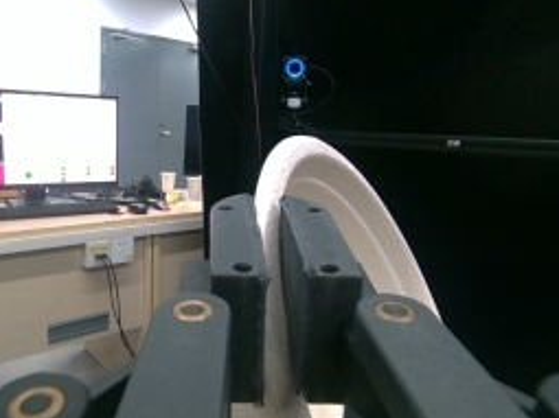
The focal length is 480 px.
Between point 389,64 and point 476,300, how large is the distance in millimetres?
659

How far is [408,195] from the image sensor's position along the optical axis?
132.8 cm

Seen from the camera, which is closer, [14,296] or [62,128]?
[14,296]

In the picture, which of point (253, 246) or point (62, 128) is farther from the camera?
point (62, 128)

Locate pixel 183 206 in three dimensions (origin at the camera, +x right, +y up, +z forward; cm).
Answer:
(-38.8, 0.9, 186.5)

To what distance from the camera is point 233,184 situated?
1518 mm

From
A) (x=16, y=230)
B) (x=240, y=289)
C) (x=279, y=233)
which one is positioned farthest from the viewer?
(x=16, y=230)

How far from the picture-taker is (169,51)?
4794 mm

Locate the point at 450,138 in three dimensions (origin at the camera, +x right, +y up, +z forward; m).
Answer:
(0.402, 0.168, 1.197)

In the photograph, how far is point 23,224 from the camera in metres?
1.41

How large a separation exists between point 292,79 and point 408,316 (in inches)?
59.23

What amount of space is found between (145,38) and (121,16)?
11.87 inches

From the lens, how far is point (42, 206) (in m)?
1.62

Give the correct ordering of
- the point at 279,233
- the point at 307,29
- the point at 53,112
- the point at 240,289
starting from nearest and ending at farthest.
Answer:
1. the point at 240,289
2. the point at 279,233
3. the point at 307,29
4. the point at 53,112

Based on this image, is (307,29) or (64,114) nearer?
(307,29)

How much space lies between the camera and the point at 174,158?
5.03m

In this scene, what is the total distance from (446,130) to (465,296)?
417 millimetres

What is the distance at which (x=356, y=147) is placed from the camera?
1.43 metres

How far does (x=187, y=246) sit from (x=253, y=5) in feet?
2.88

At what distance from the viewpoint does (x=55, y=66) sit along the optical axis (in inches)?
159.59

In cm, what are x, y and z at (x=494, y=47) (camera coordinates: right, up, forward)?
(48.6, 37.2, 115.9)

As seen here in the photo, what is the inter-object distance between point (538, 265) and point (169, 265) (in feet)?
3.79

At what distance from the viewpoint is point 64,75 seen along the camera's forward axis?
13.497ft
